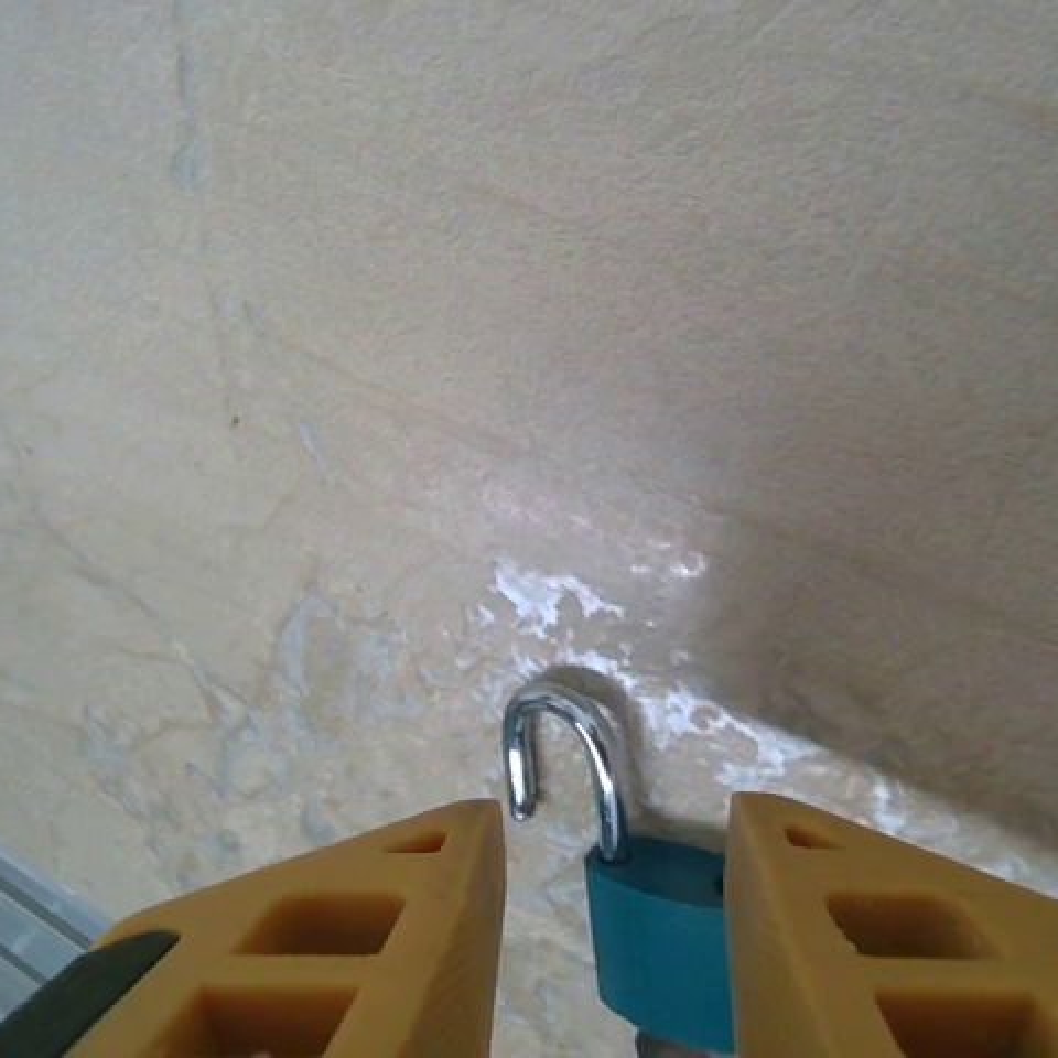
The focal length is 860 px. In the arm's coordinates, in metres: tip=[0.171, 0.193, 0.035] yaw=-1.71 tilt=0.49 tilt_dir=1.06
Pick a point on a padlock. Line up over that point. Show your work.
Padlock: at (657, 937)
Where the gripper would land: (710, 748)
Error right in the picture ≈ -0.003 m
Error up in the picture ≈ -0.027 m
Picture right, in the arm's axes = (cos(yaw), sin(yaw)) = (cos(-1.71), sin(-1.71)) = (-0.139, -0.990)
Picture up, in the arm's axes = (-sin(yaw), cos(yaw)) = (0.990, -0.139)
Move = error right · picture right + error up · picture up = -0.003 · (-0.139, -0.990) + (-0.027) · (0.990, -0.139) = (-0.026, 0.007) m
New position = tip + move = (0.171, 0.193) + (-0.026, 0.007) = (0.145, 0.200) m
Distance to move = √((-0.026)² + 0.007²) = 0.027 m
Already lined up (within 0.02 m)? 0.027 ≥ 0.02, so no
